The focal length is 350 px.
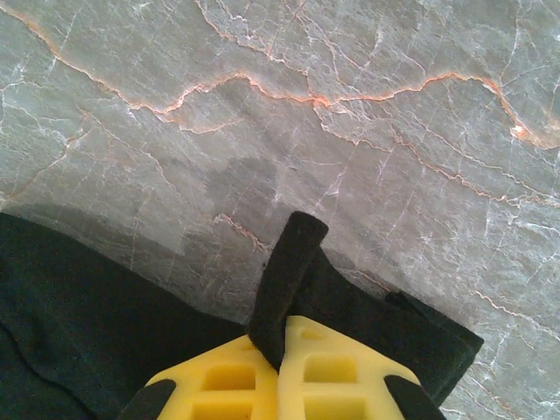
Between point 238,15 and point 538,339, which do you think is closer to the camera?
point 238,15

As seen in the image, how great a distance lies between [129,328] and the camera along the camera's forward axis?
138mm

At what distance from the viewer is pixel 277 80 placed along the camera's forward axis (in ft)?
0.49

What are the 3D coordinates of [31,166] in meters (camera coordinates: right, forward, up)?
(-0.102, 0.142, 0.018)

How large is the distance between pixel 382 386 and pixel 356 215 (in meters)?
0.10

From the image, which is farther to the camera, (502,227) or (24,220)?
(502,227)

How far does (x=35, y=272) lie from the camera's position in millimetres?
133

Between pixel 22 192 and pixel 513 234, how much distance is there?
22.3 cm

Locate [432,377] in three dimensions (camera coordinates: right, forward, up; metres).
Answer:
(0.069, 0.149, -0.073)

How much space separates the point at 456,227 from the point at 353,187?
0.177ft

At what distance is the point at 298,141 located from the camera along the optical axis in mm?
152

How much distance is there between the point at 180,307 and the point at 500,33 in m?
0.19

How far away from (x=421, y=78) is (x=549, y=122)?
0.221ft

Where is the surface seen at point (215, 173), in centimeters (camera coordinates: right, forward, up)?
(-2.6, 14.9, 1.6)

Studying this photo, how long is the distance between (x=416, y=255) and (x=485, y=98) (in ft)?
0.26

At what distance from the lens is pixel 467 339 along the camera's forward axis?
162 millimetres

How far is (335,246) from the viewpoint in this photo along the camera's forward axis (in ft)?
0.51

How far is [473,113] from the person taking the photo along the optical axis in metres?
0.16

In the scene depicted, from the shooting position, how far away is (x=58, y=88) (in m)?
0.14

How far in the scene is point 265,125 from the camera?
0.491 ft
